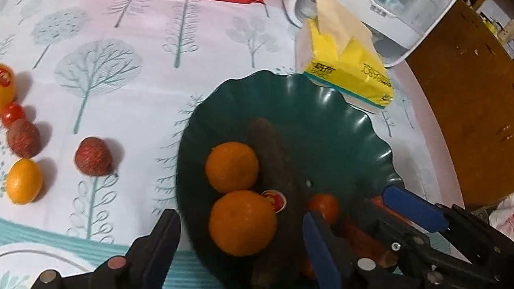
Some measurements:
Find the true width of the orange seen at column 243, row 221. Roughly is fine. Don't use digits. forty-five millimetres
Give the 3D distance separating the orange seen at column 243, row 221 and the brown fruit seen at column 92, row 159. Roughly is fine. Don't use digits. one hundred fifteen millimetres
Depth to the brown fruit seen at column 92, row 159, please. Roughly is fine. Don't use digits. one hundred fifty-eight millimetres
